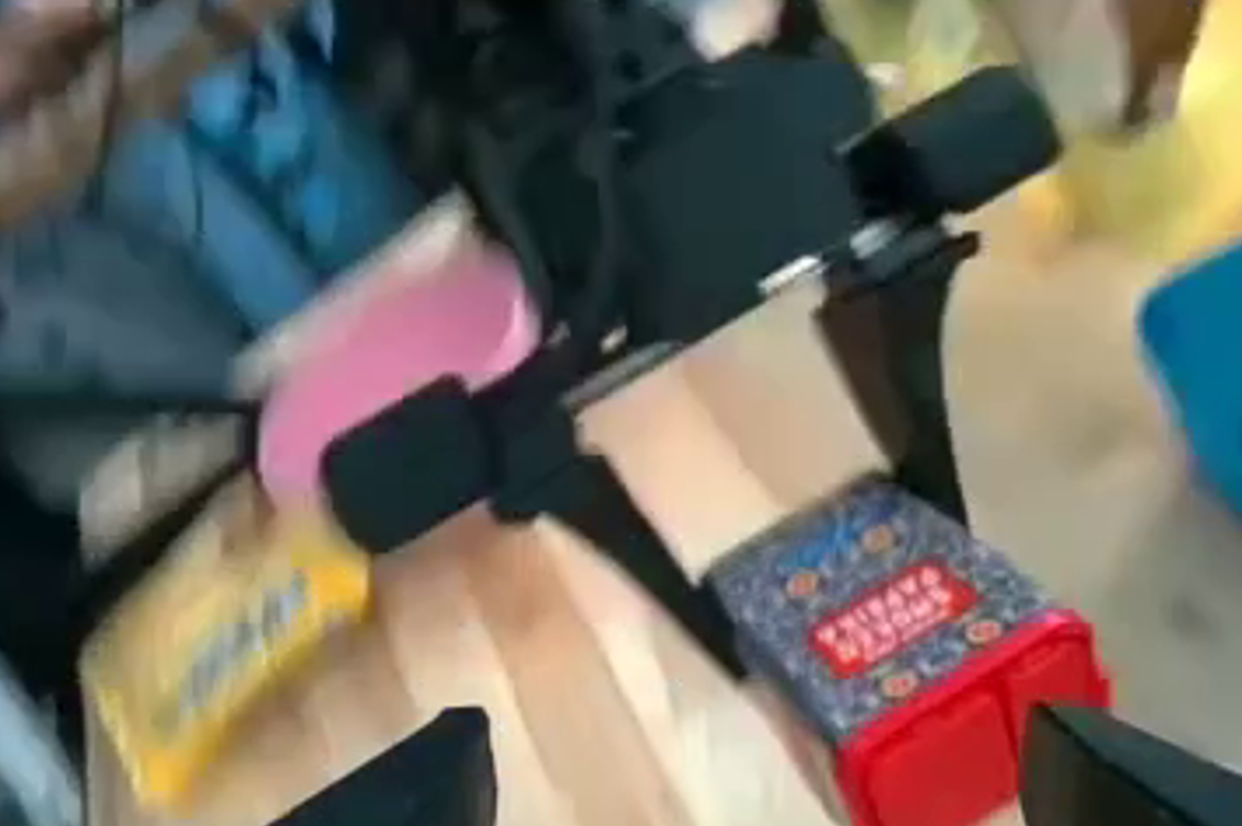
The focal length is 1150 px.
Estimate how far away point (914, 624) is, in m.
0.265
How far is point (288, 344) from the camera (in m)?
0.762
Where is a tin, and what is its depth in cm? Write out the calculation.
Position in the image: (911, 666)
Endpoints: (801, 722), (1025, 579)
Size in pixels = sqrt((1025 - 801)^2 + (722 - 579)^2) = 266 px
Actual size ≈ 6.1 cm
Distance = focal length * actual size / size in pixels = 1150 * 6.1 / 266 = 26.4 cm
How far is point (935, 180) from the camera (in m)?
0.258
